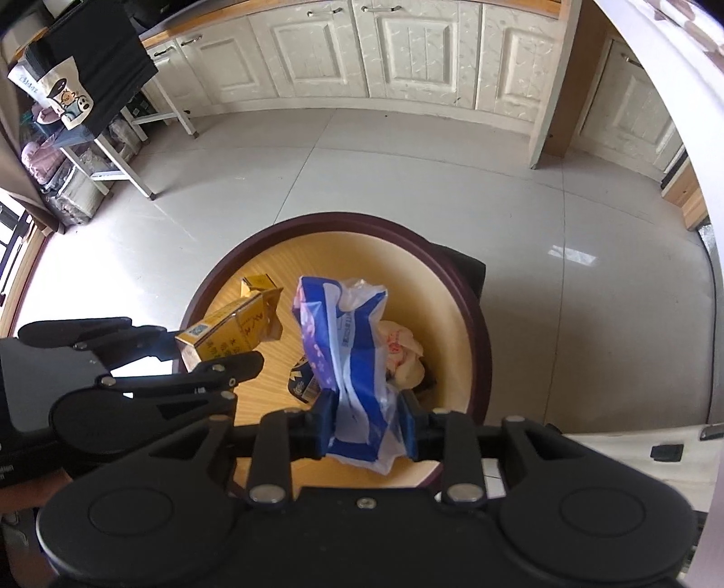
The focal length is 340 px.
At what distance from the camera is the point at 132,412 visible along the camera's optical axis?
10.3 centimetres

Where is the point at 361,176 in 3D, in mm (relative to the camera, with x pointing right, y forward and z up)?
(-23, 913, 397)

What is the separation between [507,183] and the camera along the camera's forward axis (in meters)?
0.841

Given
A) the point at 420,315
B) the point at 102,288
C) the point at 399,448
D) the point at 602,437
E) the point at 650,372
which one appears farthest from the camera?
the point at 102,288

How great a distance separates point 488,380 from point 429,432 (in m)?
0.125

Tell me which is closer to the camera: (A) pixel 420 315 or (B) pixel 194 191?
(A) pixel 420 315

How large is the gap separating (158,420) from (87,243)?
5.069 ft

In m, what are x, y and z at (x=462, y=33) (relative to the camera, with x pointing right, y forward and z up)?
(0.243, 0.629, 0.736)

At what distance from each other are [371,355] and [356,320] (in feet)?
0.050

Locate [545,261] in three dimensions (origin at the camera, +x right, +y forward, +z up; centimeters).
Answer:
(43.7, 75.4, 13.2)

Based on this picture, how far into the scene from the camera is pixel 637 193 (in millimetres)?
776

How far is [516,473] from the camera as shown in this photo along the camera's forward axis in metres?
0.068

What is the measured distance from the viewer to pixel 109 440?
0.277 ft

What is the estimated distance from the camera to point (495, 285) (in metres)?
0.755

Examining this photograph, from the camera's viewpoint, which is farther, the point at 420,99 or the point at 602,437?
the point at 420,99

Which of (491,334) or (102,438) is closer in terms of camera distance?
(102,438)

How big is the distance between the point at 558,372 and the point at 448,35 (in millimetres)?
899

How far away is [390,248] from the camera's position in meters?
0.269

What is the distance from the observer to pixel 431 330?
0.333 m

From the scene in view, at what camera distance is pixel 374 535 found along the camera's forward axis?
0.047 m

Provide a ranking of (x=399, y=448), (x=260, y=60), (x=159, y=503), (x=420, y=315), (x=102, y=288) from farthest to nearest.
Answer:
1. (x=102, y=288)
2. (x=260, y=60)
3. (x=420, y=315)
4. (x=399, y=448)
5. (x=159, y=503)

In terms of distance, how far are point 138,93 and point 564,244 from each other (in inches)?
71.20

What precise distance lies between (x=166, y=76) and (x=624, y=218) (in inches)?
68.89
